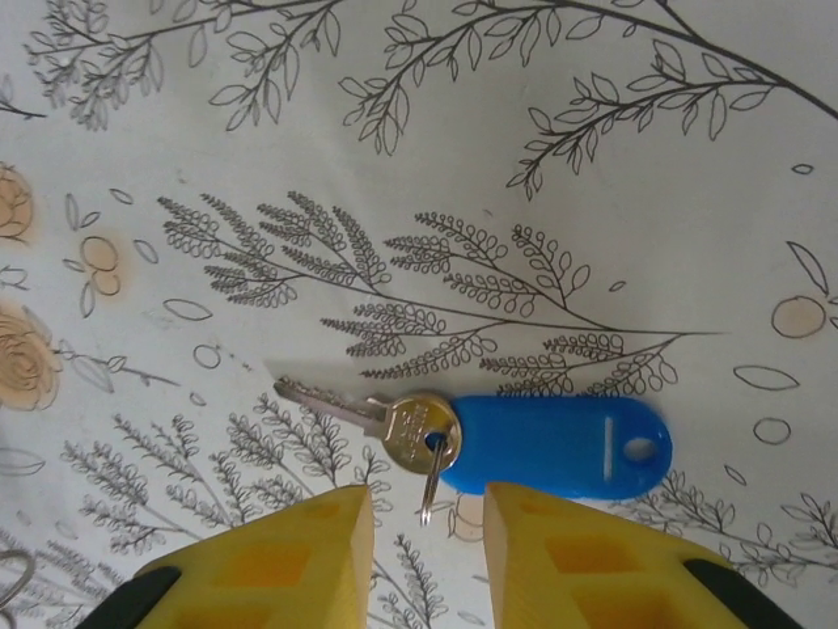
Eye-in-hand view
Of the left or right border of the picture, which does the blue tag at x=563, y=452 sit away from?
Left

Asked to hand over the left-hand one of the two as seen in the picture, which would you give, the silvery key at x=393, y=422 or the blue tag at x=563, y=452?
The silvery key

